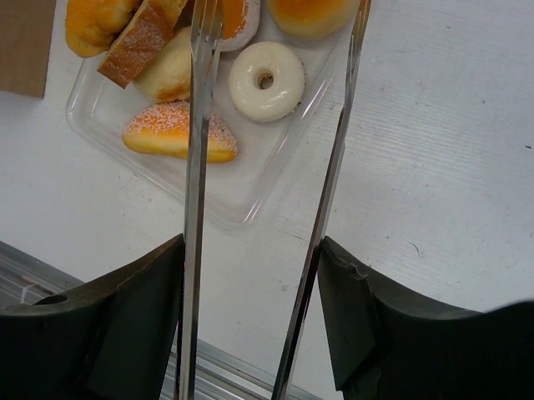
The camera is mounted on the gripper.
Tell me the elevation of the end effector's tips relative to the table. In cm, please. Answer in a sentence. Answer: I'd estimate 18.0cm.
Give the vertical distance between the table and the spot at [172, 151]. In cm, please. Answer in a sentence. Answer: Its height is 5.2cm.
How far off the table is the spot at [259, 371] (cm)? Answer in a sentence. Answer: Its height is 0.0cm.
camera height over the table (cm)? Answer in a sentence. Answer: The camera is at 31.9cm.
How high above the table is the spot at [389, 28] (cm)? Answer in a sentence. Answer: Its height is 0.0cm.
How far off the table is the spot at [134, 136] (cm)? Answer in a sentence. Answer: Its height is 5.8cm.
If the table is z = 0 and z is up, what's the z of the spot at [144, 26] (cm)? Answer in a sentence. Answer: It's 10.6cm up.
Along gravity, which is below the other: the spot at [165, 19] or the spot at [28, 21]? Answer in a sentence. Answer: It's the spot at [28, 21].
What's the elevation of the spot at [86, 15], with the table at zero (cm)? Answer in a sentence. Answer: It's 11.6cm up.
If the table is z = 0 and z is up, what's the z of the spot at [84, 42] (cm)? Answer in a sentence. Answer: Its height is 9.9cm.
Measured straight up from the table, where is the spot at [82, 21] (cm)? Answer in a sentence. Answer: It's 11.4cm up.
